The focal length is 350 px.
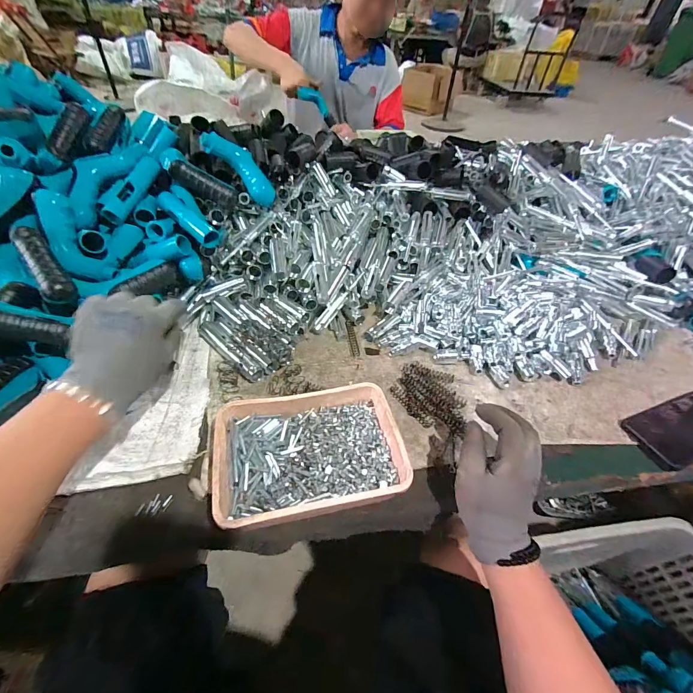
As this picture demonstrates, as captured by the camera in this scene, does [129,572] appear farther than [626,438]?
No

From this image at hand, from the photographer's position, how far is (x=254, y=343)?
506 millimetres

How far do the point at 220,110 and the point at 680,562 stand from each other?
6.383 ft

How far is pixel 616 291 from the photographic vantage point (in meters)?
0.641

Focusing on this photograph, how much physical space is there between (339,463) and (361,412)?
0.240 ft

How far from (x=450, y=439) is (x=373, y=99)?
150.9cm

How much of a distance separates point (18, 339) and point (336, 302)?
0.399 m

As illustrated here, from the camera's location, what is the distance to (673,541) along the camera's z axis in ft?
2.204

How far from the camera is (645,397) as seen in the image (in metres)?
0.511

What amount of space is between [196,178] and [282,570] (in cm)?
88.3

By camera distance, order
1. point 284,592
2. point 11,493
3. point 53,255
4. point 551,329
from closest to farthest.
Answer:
point 11,493
point 53,255
point 551,329
point 284,592

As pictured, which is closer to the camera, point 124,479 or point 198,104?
point 124,479

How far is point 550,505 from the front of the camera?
95.1cm

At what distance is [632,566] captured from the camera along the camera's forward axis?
77.4cm

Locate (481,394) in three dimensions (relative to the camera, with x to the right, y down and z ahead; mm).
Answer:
(192, 68, 498)

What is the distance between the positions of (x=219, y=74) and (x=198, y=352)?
5.470 ft

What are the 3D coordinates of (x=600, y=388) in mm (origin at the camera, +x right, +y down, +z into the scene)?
(379, 63, 520)

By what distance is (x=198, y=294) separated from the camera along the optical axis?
1.813 ft

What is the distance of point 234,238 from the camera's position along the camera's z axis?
1.929ft

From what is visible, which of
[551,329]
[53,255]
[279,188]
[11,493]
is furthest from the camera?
[279,188]

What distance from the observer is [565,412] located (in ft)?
1.593

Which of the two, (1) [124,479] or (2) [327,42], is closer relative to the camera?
(1) [124,479]

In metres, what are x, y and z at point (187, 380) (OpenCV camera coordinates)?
(-0.218, 0.047, 0.479)
